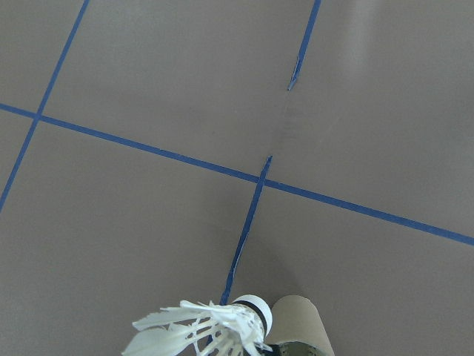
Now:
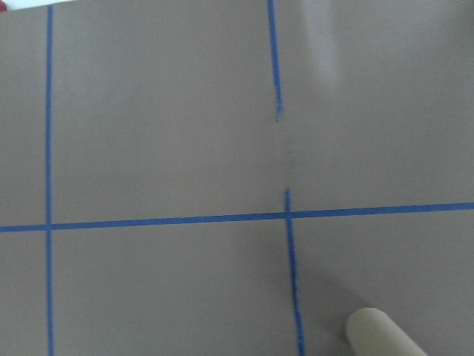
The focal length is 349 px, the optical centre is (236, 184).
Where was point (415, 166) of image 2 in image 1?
[403, 176]
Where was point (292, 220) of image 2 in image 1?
[263, 187]
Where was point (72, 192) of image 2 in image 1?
[72, 92]
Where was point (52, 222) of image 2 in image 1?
[42, 113]
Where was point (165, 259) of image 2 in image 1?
[129, 182]
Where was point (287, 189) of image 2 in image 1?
[271, 157]
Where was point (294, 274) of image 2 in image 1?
[244, 239]
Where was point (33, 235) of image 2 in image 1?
[21, 119]
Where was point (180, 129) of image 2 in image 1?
[191, 67]
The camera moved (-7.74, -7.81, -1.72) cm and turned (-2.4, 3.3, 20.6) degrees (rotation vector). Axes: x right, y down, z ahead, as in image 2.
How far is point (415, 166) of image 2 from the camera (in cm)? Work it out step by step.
Same point in image 1: (403, 176)
Lens distortion: small
Corrected for the turn = (403, 176) rotated by (2.4, -3.3, -20.6) degrees = (364, 108)
Disparity in y = 108 − 166 = -58 px
Pixels from centre = 108 − 184 = -76 px
Depth = (focal length × move down − pixels from centre × move ahead) ÷ disparity = (349 × (-7.81) − (-76) × (-1.72)) ÷ (-58) = (-2725.69 − 130.72) ÷ (-58) = -2856.41 ÷ (-58) = 49.2 cm
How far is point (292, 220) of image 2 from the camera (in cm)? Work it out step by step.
Same point in image 1: (263, 187)
Lens distortion: small
Corrected for the turn = (263, 187) rotated by (2.4, -3.3, -20.6) degrees = (240, 167)
Disparity in y = 167 − 220 = -53 px
Pixels from centre = 167 − 184 = -17 px
Depth = (focal length × move down − pixels from centre × move ahead) ÷ disparity = (349 × (-7.81) − (-17) × (-1.72)) ÷ (-53) = (-2725.69 − 29.24) ÷ (-53) = -2754.93 ÷ (-53) = 52.0 cm
